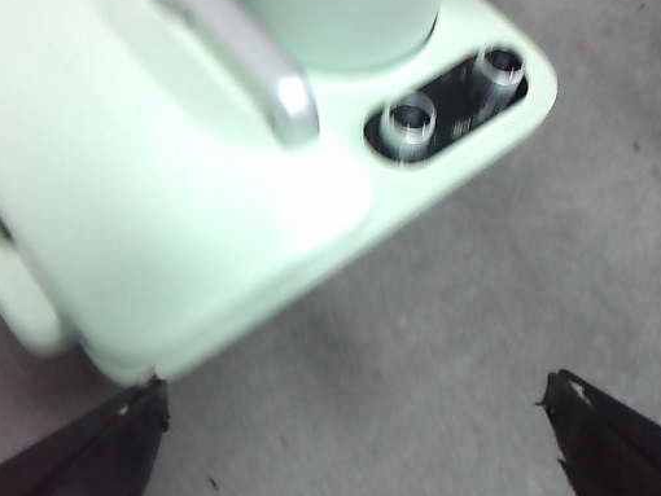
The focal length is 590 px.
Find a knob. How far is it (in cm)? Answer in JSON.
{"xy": [410, 117], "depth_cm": 36.0}
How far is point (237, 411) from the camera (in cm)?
34.2
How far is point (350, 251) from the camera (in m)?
0.345
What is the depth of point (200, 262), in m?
0.284
